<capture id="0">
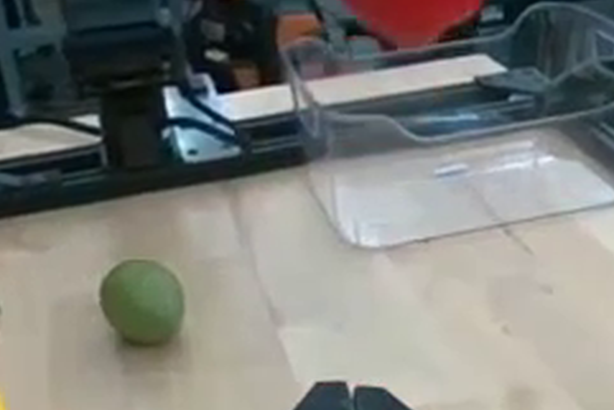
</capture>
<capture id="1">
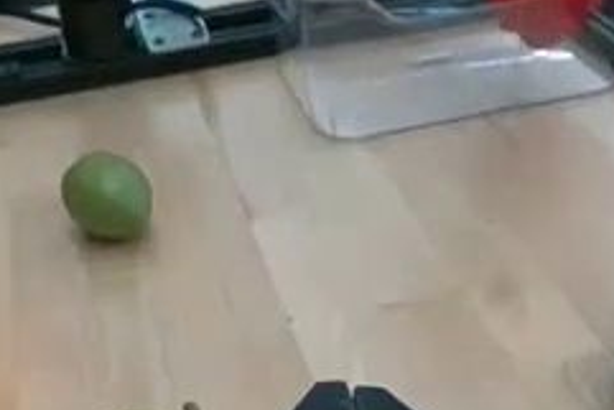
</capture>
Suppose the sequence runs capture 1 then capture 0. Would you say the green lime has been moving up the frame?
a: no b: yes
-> a
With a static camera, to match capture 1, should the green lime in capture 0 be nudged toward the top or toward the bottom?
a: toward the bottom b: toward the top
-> b
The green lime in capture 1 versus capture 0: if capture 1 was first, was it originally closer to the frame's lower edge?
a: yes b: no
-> b
